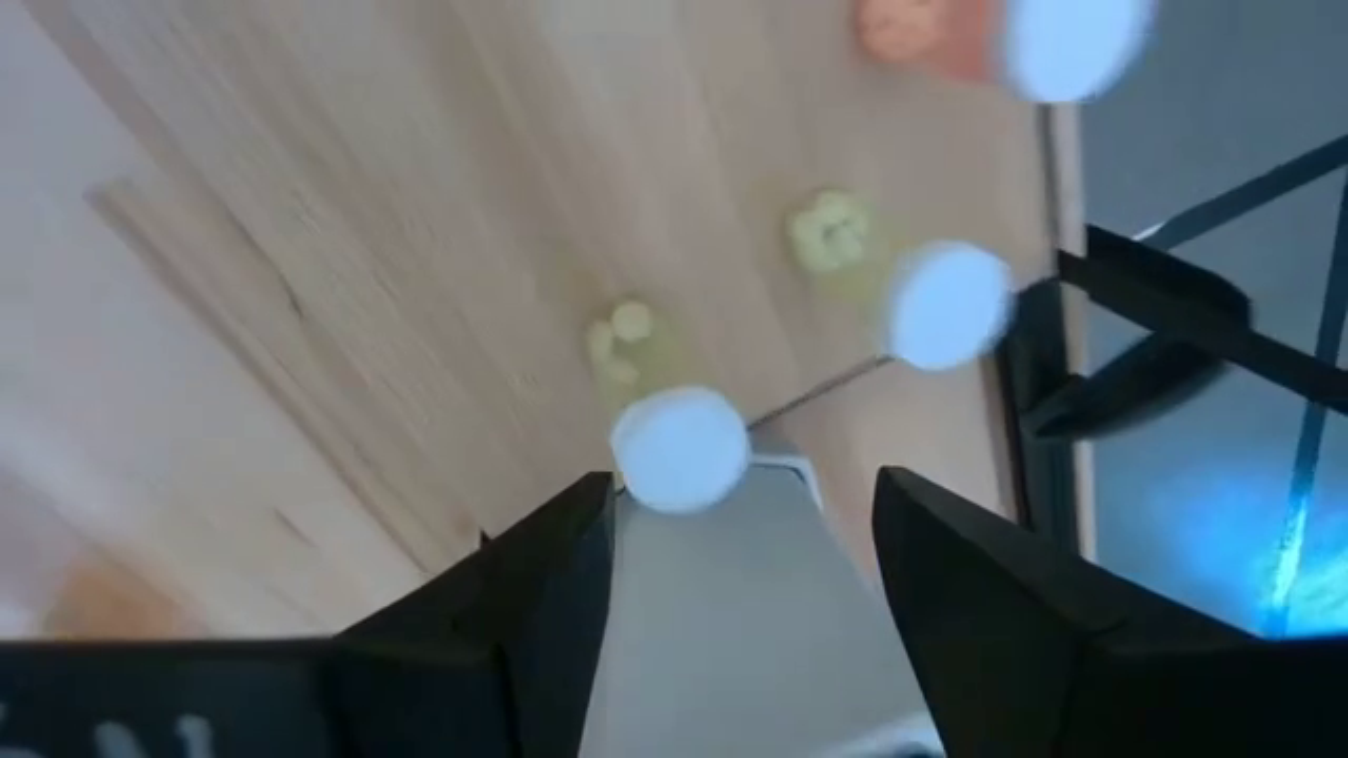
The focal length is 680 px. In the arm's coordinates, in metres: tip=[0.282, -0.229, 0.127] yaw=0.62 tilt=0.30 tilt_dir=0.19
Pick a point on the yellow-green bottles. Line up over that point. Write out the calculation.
Yellow-green bottles: at (679, 447)
Going straight down, the gripper lands at: (690, 402)
Gap right in the picture ≈ -0.003 m
Gap up in the picture ≈ -0.009 m
Picture right, in the arm's axes = (cos(yaw), sin(yaw)) = (cos(0.62), sin(0.62)) = (0.814, 0.581)
Picture up, in the arm's axes = (-sin(yaw), cos(yaw)) = (-0.581, 0.814)
Move = gap right · picture right + gap up · picture up = -0.003 · (0.814, 0.581) + (-0.009) · (-0.581, 0.814) = (0.003, -0.009) m
Target = tip + move = (0.282, -0.229) + (0.003, -0.009) = (0.285, -0.238) m
Distance to move = √(0.003² + (-0.009)²) = 0.009 m
Lined up before the move (within 0.02 m)? 0.009 < 0.02, so yes
